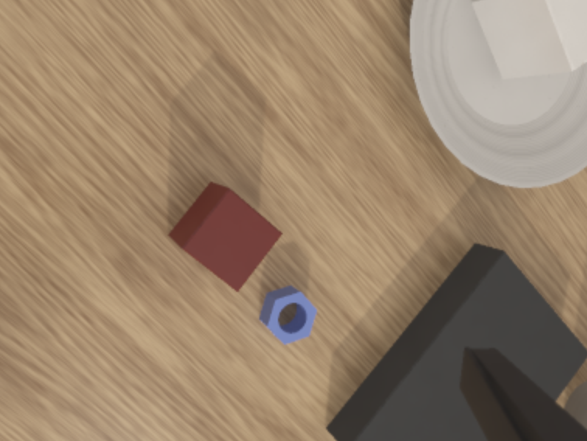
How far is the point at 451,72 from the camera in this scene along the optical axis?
0.335 meters

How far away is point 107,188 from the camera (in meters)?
0.271

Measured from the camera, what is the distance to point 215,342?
30.6cm

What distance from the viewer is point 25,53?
0.246 metres

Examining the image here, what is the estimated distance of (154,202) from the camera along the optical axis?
0.281 meters

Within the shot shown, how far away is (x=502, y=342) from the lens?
0.352 m

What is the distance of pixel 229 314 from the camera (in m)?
0.307

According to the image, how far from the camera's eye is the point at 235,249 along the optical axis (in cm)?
26.5
